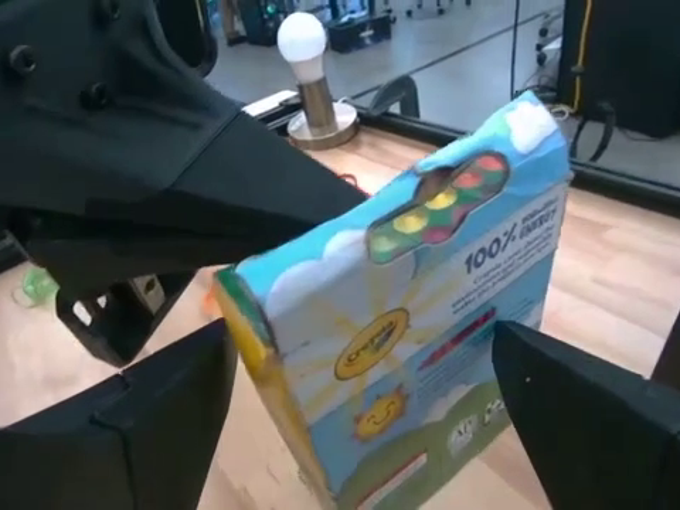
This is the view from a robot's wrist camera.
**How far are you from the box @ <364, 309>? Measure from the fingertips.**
about 3.2 centimetres

